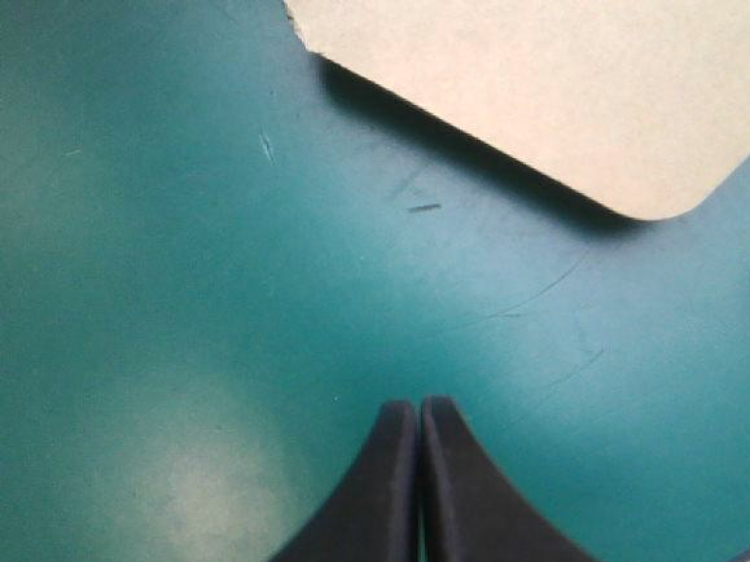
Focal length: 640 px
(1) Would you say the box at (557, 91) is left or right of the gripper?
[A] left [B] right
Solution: [B] right
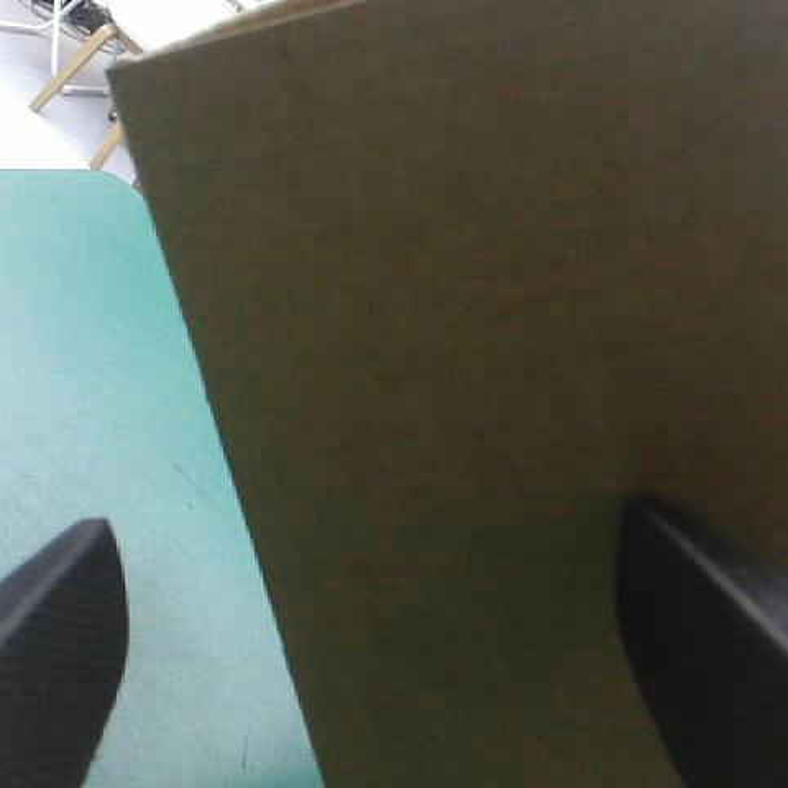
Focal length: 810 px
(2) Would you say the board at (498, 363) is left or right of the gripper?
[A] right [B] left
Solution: [A] right
